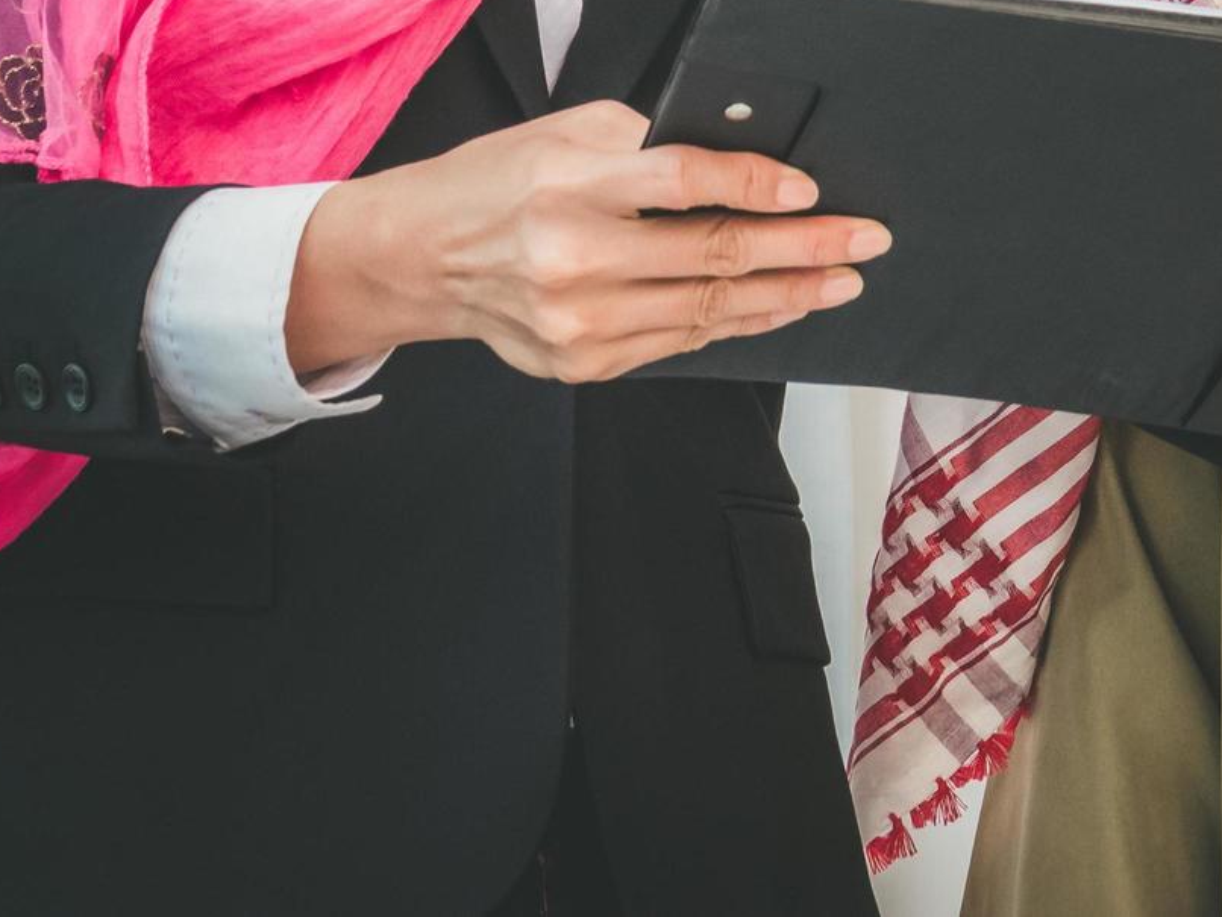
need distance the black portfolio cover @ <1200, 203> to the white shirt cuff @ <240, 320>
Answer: 29.9cm.
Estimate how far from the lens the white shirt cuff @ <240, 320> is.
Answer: 98.8cm.
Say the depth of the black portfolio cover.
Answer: 97.5cm.
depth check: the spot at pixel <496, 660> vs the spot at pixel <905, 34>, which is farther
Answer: The spot at pixel <496, 660>.
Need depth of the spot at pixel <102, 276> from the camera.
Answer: 99.6cm.
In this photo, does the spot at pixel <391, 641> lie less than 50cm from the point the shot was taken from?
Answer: No.
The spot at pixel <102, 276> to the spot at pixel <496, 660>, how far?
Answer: 18.3cm.
